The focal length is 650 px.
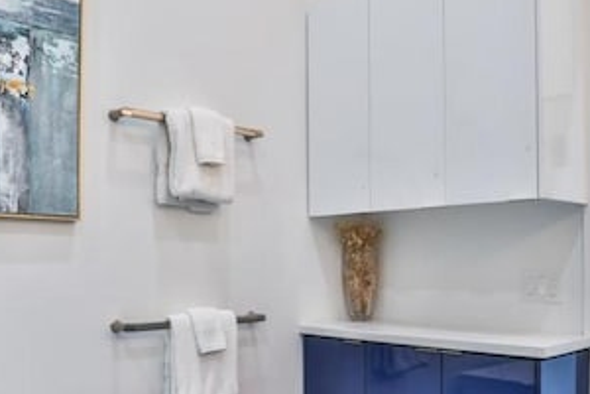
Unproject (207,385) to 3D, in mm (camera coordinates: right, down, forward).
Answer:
(-312, 673, 2255)

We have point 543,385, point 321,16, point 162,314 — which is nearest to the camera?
point 543,385

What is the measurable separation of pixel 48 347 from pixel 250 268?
85 cm

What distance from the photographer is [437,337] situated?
2.26m

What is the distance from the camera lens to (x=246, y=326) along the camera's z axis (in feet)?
8.39

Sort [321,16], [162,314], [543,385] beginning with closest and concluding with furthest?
[543,385], [162,314], [321,16]

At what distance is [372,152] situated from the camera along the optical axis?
8.57 feet

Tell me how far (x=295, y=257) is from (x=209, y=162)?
0.66m

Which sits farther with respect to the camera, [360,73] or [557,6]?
[360,73]

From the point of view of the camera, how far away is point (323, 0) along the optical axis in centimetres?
294

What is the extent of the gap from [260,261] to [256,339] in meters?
0.32

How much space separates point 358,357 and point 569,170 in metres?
1.05

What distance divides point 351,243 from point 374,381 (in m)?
0.66

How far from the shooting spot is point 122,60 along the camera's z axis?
2.30 metres

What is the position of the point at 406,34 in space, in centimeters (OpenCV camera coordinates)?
(42, -60, 253)

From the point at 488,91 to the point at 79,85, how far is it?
135cm

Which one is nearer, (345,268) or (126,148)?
(126,148)

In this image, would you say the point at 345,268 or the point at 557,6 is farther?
the point at 345,268

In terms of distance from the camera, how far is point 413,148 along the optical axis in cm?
247

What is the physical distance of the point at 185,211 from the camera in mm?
2411

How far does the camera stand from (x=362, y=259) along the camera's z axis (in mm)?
2835

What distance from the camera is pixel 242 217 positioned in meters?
2.60

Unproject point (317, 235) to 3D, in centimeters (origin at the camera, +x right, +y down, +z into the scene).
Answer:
(10, 18, 286)
